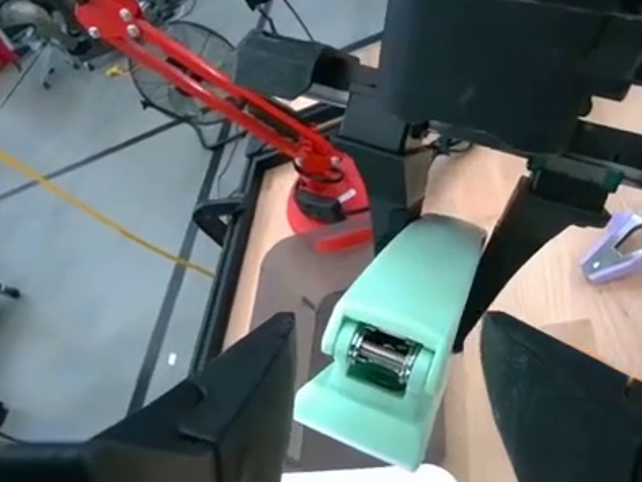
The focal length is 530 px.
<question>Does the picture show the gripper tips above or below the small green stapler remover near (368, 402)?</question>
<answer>Above.</answer>
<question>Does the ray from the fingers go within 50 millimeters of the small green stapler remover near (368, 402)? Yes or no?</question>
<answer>Yes.</answer>
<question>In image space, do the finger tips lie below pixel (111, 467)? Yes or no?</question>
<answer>No.</answer>
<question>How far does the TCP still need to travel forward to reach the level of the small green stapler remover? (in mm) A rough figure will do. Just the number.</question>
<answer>9</answer>
